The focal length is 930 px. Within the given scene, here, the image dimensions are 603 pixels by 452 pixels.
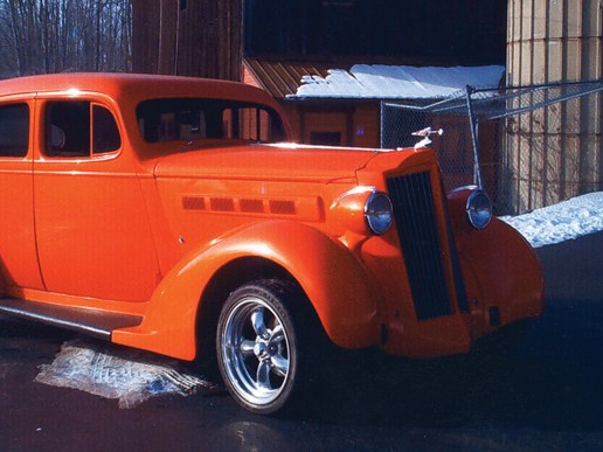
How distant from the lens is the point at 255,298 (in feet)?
15.7

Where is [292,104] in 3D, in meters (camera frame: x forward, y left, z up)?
(19.56, 0.18, 2.56)

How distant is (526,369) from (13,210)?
3637 millimetres

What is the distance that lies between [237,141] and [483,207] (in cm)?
180

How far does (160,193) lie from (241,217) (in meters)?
0.66

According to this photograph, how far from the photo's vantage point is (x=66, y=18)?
37.9 metres

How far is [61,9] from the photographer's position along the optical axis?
125 feet

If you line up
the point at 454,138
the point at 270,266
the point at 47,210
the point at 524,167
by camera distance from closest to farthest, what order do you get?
the point at 270,266
the point at 47,210
the point at 524,167
the point at 454,138

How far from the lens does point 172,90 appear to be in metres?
6.33

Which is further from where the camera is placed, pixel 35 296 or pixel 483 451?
pixel 35 296

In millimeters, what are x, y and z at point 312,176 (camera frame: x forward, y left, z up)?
(5050, -60, 266)

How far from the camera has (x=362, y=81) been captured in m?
19.8

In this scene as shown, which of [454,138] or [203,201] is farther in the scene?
[454,138]

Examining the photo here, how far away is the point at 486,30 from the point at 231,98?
1610 centimetres

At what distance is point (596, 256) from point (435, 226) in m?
4.67

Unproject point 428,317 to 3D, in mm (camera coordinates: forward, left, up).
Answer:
(4926, -667, -479)

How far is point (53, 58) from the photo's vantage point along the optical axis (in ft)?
121

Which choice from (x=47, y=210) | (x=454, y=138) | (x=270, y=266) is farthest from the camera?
(x=454, y=138)

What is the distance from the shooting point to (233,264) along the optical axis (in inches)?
199

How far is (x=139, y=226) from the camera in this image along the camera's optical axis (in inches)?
229

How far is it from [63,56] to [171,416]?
3489 cm

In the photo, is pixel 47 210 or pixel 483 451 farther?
pixel 47 210

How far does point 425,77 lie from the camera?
2042 cm
